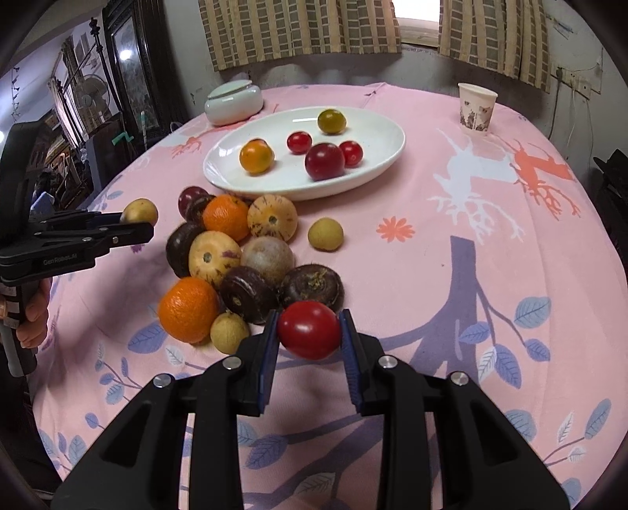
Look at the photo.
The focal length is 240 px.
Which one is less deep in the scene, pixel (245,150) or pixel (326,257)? pixel (326,257)
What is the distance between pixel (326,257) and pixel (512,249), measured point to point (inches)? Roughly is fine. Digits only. 7
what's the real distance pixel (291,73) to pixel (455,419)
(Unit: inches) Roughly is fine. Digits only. 50
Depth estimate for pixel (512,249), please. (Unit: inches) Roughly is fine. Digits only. 6
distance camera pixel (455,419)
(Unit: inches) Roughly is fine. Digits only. 2
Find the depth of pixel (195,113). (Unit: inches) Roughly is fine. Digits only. 50
